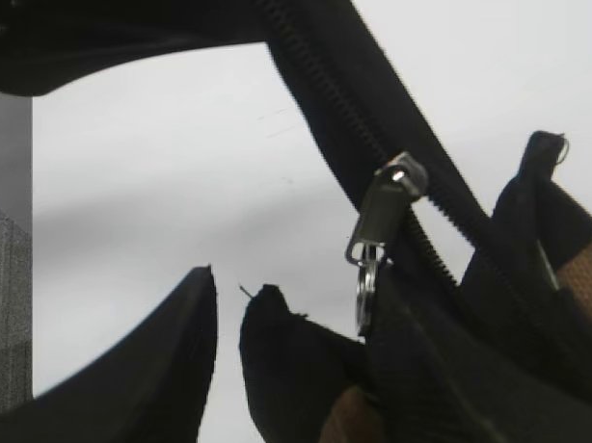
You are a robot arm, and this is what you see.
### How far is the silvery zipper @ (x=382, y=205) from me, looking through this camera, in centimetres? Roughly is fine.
10 cm

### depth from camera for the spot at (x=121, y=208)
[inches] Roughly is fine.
15 in

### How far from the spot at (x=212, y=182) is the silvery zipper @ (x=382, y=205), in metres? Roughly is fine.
0.29 m

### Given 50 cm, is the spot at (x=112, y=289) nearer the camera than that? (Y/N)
Y

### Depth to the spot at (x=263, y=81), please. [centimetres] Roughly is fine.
42 cm

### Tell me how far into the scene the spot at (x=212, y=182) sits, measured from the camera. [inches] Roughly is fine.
15 in

